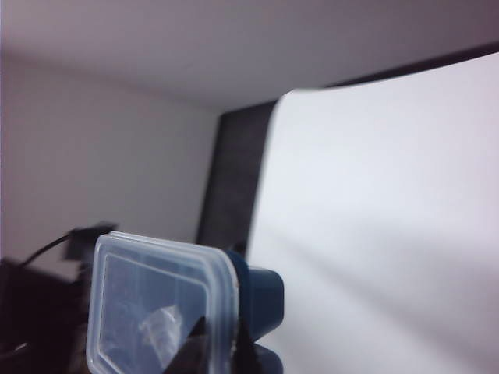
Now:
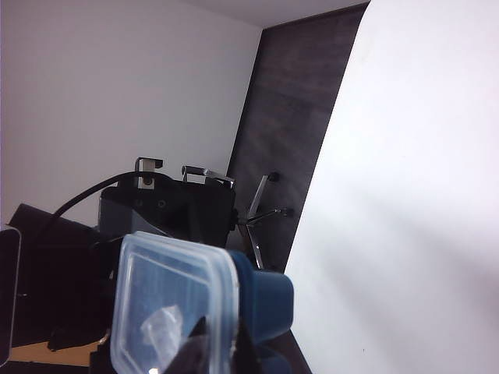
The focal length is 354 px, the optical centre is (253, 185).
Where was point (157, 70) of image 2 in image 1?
[121, 154]
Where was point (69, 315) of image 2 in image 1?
moved
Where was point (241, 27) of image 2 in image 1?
[200, 113]
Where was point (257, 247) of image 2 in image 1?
hidden
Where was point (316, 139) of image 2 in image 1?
hidden
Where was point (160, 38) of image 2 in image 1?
[124, 126]
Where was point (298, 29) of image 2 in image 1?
[251, 114]
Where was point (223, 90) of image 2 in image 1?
[186, 169]
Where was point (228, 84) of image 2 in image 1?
[190, 163]
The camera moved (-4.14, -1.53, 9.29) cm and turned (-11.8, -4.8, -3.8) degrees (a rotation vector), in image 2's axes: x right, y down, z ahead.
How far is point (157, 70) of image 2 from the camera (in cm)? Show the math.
Same point in image 1: (121, 154)
Lens distortion: small
With the camera's turn undone = (121, 154) rotated by (11.8, 4.8, 3.8) degrees = (154, 72)
Disparity in x = 154 - 157 = -3 px, too small to triangulate
Depth by eye ≈ 235.5 cm
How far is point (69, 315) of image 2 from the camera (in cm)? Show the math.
Same point in image 1: it moved, so can't triangulate
Depth by eye ≈ 21.2 cm
